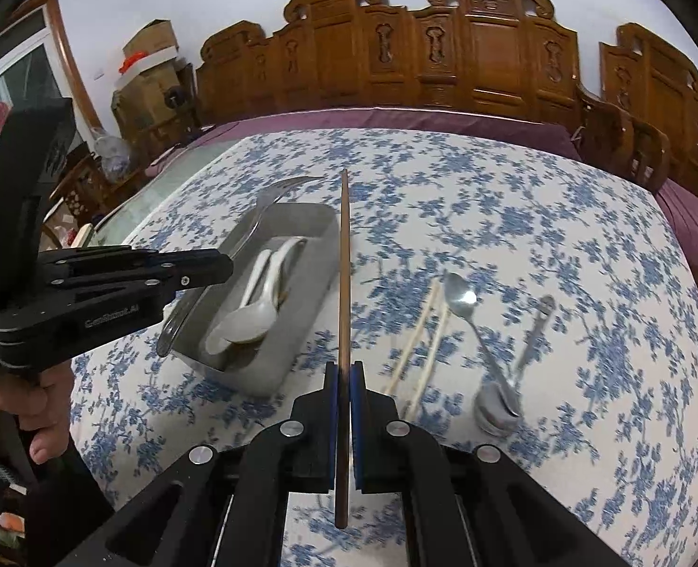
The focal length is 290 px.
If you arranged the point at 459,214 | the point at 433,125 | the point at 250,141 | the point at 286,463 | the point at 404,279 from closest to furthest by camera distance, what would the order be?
the point at 286,463
the point at 404,279
the point at 459,214
the point at 250,141
the point at 433,125

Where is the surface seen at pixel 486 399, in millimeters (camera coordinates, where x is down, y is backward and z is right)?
(89, -198, 109)

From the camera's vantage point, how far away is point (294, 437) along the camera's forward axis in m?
0.073

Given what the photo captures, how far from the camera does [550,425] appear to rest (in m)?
0.172

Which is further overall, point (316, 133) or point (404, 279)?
point (316, 133)

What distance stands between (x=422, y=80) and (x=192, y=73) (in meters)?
1.582

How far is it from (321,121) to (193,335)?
1.072 metres

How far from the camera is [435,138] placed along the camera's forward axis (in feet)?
1.728

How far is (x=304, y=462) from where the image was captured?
0.067m

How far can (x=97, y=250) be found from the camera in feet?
0.429

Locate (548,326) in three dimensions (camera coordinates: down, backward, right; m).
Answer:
(0.038, -0.229, 0.191)

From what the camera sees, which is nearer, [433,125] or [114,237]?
[114,237]

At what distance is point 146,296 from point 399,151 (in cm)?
50.4

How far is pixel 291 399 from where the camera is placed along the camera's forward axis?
23.2 centimetres

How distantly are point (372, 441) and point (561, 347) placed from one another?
0.234 metres

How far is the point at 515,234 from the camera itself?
1.034 feet

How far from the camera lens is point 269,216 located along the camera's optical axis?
35.4 cm

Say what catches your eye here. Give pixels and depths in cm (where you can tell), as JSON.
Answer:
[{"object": "fork", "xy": [270, 203]}, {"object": "dark brown chopstick", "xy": [344, 265]}, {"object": "blue-flowered tablecloth", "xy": [558, 227], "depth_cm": 31.1}, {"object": "tray", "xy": [319, 284], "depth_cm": 28.3}]
